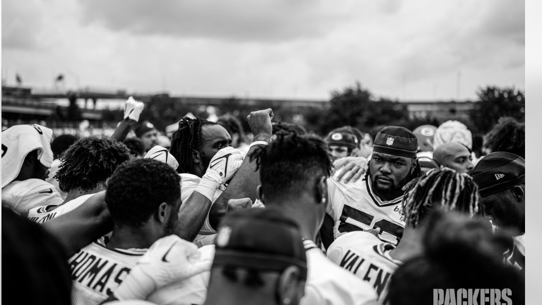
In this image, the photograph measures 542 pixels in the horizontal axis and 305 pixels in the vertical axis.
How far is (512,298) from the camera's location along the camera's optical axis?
6.66 ft

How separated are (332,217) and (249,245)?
2.05 metres

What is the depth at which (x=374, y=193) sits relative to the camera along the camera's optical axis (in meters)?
3.85

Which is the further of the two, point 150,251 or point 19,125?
point 19,125

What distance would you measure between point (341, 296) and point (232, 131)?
623 cm

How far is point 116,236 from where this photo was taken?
2533 millimetres

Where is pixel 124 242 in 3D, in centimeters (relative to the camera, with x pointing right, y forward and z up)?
(-75, 250, -46)

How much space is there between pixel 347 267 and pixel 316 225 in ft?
0.92

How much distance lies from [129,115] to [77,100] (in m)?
44.0

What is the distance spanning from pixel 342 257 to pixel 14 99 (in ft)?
45.8

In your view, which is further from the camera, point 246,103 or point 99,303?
point 246,103

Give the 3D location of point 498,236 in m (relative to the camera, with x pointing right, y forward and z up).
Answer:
(0.96, 2.08, -0.35)

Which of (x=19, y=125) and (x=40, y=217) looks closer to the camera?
(x=40, y=217)

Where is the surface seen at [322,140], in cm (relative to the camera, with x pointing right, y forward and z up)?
(29, 279, 7)

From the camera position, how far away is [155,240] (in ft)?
8.32

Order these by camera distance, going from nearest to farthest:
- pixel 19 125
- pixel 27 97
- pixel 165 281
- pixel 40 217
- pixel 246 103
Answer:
1. pixel 165 281
2. pixel 40 217
3. pixel 19 125
4. pixel 27 97
5. pixel 246 103

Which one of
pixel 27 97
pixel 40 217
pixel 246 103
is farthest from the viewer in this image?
pixel 246 103

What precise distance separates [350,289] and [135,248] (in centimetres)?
111

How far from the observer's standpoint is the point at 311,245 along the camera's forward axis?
2.25 metres

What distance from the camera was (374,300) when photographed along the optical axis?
2.07 metres

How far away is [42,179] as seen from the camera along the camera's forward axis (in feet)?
13.3

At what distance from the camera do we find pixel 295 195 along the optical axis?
2.45m

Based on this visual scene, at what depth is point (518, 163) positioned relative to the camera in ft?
11.6
